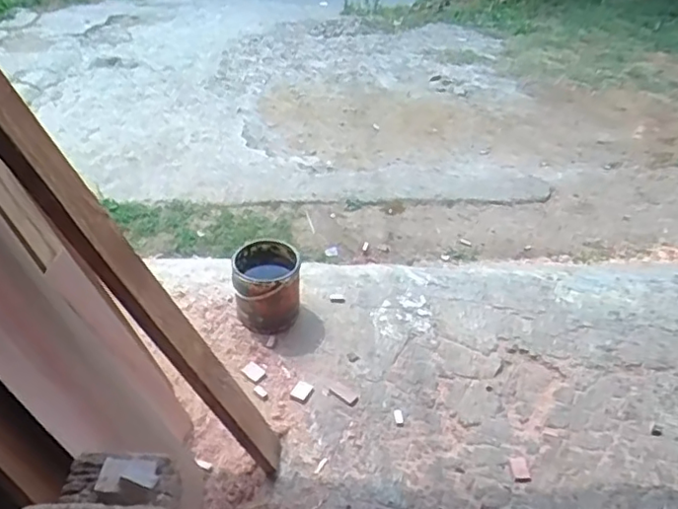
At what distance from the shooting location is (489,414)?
150.6 centimetres

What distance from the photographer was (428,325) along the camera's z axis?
66.82 inches

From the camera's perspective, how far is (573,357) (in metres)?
1.643

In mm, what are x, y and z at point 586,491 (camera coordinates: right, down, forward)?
(540, 517, 1352)

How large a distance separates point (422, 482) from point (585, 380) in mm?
529

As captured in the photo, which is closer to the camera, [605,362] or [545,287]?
[605,362]

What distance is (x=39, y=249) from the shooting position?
105.0 centimetres

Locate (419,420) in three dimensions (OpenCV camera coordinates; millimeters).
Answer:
(193, 397, 1481)

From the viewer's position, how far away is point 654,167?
2627 millimetres

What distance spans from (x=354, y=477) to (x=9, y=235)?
33.83 inches

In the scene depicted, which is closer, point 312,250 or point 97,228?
point 97,228

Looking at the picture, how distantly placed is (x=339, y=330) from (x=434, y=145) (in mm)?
1304

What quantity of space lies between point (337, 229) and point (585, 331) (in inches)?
34.11

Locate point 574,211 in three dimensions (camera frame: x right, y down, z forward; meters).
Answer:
(0.866, -0.158, 2.285)

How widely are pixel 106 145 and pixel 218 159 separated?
0.482m

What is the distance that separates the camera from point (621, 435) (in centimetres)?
147.0

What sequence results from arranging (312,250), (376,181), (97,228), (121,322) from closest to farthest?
(97,228) < (121,322) < (312,250) < (376,181)

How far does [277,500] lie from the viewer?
1304mm

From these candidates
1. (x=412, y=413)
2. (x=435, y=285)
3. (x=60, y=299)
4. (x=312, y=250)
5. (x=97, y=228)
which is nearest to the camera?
(x=97, y=228)

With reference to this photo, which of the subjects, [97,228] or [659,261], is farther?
[659,261]

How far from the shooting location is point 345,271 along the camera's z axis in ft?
6.119

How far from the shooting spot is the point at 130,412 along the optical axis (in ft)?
3.724

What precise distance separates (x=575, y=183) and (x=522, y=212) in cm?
32.5
